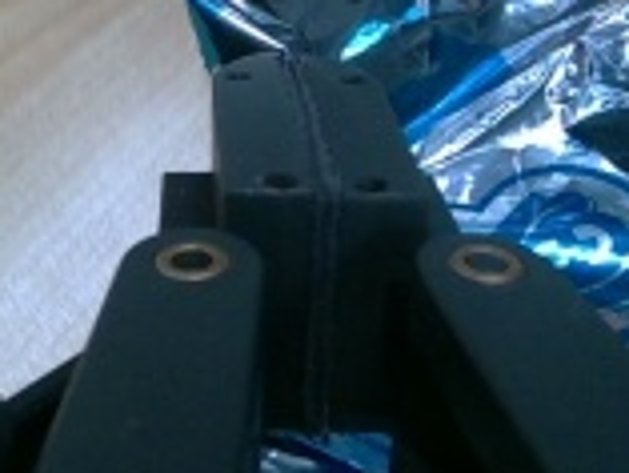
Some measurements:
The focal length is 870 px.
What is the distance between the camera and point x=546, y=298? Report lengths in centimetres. 8 centimetres
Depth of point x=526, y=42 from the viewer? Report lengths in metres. 0.14 metres
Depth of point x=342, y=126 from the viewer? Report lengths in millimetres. 101 millimetres
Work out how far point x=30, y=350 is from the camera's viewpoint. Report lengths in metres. 0.16 metres
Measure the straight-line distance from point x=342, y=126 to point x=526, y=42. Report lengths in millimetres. 52 millimetres
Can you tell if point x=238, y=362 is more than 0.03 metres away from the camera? yep
